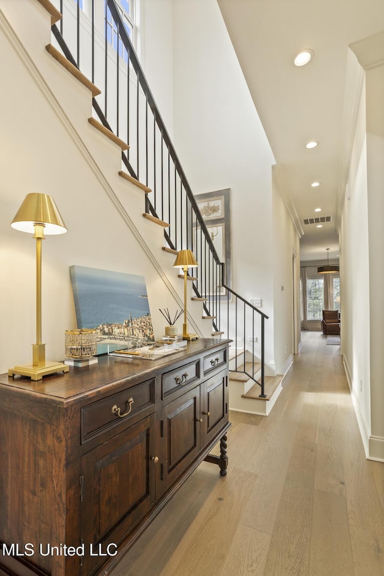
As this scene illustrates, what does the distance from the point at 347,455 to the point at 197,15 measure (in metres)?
6.69

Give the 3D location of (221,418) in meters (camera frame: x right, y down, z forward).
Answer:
(0.21, 0.93, 2.14)

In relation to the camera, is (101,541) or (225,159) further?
(225,159)

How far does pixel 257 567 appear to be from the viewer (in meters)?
1.40

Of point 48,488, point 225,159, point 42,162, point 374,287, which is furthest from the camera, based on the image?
point 225,159

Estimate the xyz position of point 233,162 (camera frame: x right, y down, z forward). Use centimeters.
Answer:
(63, -188, 454)

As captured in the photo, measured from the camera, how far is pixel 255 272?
4324 mm

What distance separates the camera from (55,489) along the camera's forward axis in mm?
934

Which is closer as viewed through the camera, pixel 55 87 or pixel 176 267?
pixel 55 87

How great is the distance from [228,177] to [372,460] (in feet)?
12.7

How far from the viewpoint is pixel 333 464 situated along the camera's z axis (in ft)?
7.50

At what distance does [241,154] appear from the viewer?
4477 mm

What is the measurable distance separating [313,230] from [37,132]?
758 cm

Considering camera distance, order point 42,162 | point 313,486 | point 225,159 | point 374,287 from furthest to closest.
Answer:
point 225,159 > point 374,287 > point 313,486 > point 42,162

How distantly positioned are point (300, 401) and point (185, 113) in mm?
4795

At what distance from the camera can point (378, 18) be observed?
199 centimetres

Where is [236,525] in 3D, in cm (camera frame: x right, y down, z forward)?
(24, 130, 165)

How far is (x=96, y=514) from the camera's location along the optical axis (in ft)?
3.40

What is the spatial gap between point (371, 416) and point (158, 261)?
205 cm

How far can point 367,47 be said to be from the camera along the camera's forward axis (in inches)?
86.1

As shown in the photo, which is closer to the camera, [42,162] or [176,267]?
[42,162]

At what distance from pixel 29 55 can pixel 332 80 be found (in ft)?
7.90

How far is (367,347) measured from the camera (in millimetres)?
2596
